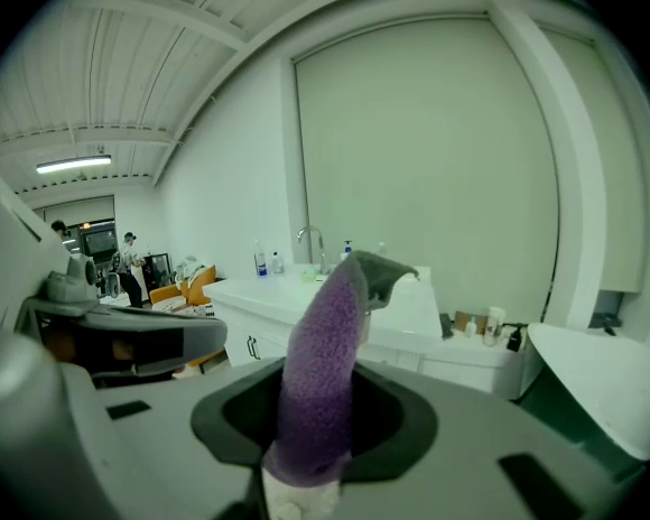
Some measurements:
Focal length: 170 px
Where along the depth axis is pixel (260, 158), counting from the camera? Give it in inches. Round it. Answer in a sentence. Seen from the camera, pixel (260, 158) lies at a depth of 41 in.
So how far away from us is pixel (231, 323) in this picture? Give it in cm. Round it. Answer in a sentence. Along the camera's viewing axis, pixel (231, 323) is 72 cm out.
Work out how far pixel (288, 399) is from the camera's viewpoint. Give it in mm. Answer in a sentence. Measured from the camera, pixel (288, 399) is 68 mm away.
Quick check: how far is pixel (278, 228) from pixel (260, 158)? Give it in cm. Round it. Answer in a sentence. In the real scene, pixel (278, 228) and pixel (260, 158) are separated by 53 cm, point to point.
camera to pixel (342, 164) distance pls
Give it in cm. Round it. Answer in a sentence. In this image, the depth of pixel (342, 164) is roughly 97 cm.
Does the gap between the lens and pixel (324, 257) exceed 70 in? no
